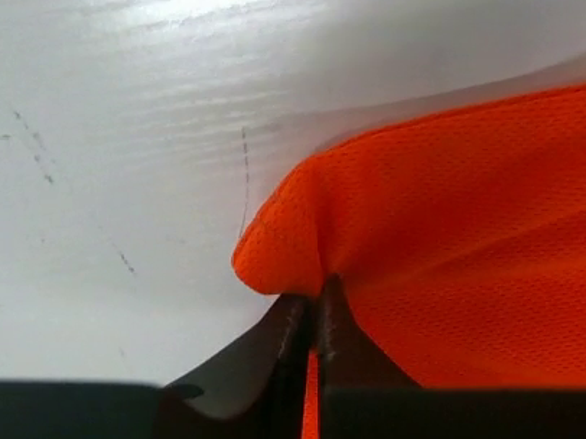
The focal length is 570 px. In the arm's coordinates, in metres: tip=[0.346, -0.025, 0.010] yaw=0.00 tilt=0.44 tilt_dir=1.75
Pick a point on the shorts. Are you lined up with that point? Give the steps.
Shorts: at (295, 237)
Spot straight below the gripper: (316, 276)
Error right in the picture ≈ -0.004 m
Error up in the picture ≈ 0.016 m
Picture right, in the arm's axes = (cos(yaw), sin(yaw)) = (cos(0.00), sin(0.00)) = (1.000, 0.000)
Picture up, in the arm's axes = (-sin(yaw), cos(yaw)) = (0.000, 1.000)
Move = error right × picture right + error up × picture up = -0.004 × (1.000, 0.000) + 0.016 × (0.000, 1.000) = (-0.004, 0.016) m
New position = tip + move = (0.346, -0.025) + (-0.004, 0.016) = (0.342, -0.009) m
Distance to move = √((-0.004)² + 0.016²) = 0.016 m
Lined up (within 0.02 m)? 0.016 < 0.02, so yes
